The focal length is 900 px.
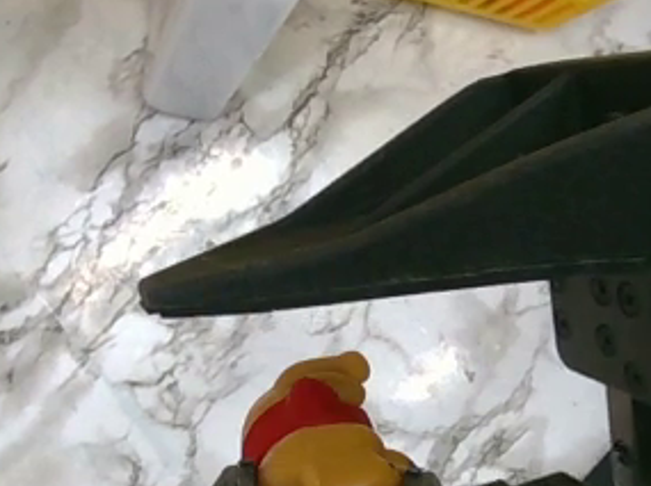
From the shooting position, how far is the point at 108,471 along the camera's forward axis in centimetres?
48.1

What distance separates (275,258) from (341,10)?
47.8 cm

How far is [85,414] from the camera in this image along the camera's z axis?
483 mm

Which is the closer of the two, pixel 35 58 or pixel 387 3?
pixel 35 58

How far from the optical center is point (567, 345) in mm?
182

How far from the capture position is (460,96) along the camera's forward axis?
0.557 feet

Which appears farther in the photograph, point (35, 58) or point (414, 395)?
point (414, 395)

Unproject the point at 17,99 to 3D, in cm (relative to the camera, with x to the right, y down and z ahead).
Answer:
(-16.6, -7.6, 50.8)

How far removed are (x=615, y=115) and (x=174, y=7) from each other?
326mm

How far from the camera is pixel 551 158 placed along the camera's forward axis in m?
0.116

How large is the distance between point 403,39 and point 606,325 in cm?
45.9

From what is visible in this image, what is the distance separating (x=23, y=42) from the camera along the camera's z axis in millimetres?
516

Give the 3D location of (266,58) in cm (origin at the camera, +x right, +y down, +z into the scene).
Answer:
(-3.5, -11.0, 56.5)

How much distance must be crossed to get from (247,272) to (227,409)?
0.386 metres

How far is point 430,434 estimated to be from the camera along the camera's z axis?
0.551 metres

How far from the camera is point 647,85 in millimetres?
136

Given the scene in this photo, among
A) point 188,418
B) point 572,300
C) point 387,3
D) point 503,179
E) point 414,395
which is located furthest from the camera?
point 387,3

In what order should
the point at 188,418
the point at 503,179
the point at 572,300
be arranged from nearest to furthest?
1. the point at 503,179
2. the point at 572,300
3. the point at 188,418

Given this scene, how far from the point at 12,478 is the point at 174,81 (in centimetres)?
22.5

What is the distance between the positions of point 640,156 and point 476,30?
53.6cm

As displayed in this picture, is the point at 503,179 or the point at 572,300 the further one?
the point at 572,300

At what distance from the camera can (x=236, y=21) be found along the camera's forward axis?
0.420 meters

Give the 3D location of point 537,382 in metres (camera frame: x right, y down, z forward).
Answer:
(0.142, 0.093, 0.585)
